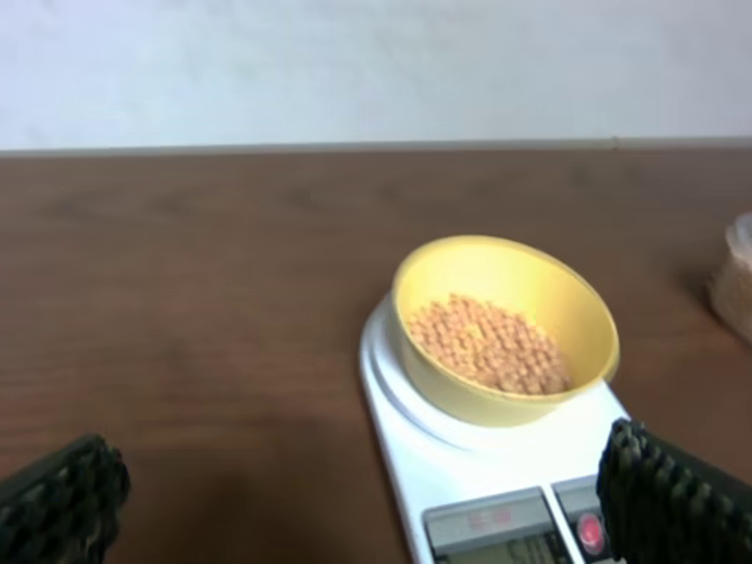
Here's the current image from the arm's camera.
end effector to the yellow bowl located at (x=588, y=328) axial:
18.0 cm.
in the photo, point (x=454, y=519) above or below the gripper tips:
Below.
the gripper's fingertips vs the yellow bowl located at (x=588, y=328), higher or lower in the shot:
Lower.
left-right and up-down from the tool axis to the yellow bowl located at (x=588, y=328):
12.8 cm to the right; 7.9 cm down.
